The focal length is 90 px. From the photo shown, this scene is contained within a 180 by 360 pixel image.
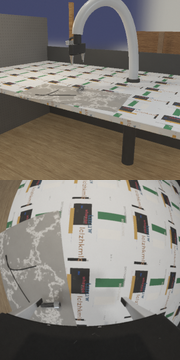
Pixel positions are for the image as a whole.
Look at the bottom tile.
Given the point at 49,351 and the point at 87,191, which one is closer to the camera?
the point at 49,351

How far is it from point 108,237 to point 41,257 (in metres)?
0.198

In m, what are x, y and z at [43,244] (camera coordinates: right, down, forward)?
(-0.132, -0.074, 0.223)

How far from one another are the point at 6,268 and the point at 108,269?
13.82 inches

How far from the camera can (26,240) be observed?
216 millimetres

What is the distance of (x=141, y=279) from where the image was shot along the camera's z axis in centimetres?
25.8

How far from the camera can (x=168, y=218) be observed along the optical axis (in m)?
0.234

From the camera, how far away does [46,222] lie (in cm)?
21.4

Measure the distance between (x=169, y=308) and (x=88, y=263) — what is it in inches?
18.32

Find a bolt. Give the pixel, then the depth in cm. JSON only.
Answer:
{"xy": [51, 305], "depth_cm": 23.1}

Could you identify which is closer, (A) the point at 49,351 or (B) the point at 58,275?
(A) the point at 49,351

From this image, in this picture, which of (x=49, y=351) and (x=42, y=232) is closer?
(x=49, y=351)

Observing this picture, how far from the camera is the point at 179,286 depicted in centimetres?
28.3

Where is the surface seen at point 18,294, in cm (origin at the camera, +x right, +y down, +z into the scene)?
(-25.1, 8.7, 23.8)

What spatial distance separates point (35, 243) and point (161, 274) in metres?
0.444

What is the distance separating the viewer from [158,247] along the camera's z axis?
24.8cm

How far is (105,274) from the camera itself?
0.811 feet

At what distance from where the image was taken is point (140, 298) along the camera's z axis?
0.268 m
